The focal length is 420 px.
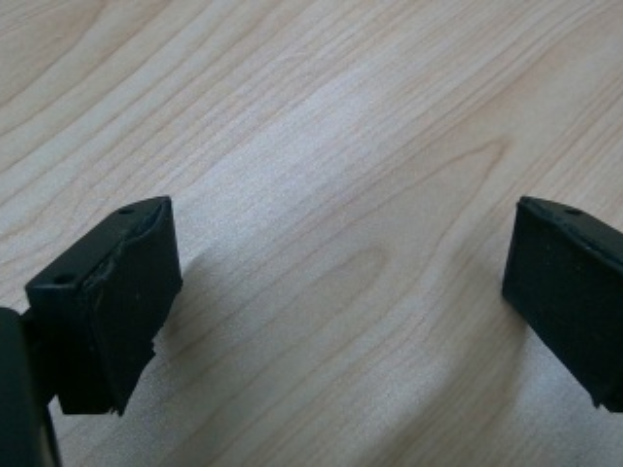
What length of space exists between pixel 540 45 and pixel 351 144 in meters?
0.074

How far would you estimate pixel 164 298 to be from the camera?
8.6cm

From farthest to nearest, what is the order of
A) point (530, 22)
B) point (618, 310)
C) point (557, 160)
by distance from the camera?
1. point (530, 22)
2. point (557, 160)
3. point (618, 310)

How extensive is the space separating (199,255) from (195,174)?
24 mm

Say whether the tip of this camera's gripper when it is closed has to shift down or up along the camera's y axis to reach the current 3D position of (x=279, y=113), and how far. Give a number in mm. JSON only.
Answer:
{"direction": "up", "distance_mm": 37}

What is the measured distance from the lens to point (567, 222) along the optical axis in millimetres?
77

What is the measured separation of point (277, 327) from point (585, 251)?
0.208 ft

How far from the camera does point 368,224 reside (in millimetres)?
109

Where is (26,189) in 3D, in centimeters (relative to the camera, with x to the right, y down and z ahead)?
(-7.6, -1.2, 11.3)

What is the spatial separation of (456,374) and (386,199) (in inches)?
1.81

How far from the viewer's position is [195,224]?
0.356 ft

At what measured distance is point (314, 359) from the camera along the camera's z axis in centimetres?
9.5

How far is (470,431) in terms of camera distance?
89 millimetres

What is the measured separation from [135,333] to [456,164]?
90 mm

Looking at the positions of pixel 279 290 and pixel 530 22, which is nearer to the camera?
pixel 279 290

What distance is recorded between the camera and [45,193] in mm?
112

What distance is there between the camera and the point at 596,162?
117 millimetres

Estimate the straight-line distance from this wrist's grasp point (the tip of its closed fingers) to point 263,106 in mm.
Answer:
48

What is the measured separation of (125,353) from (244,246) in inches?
1.65

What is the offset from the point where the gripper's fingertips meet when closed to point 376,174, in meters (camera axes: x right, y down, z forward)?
(0.007, -0.018, 0.003)

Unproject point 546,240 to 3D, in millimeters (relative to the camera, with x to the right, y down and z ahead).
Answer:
(44, 1, 80)

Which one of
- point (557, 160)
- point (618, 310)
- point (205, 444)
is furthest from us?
point (557, 160)

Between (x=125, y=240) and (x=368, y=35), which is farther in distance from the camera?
(x=368, y=35)

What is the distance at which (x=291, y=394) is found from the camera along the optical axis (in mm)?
92

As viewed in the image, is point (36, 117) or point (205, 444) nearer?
point (205, 444)

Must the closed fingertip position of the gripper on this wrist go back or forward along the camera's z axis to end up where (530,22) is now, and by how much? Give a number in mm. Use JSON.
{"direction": "forward", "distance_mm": 27}

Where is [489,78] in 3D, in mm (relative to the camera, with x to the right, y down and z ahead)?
(55, -47, 129)
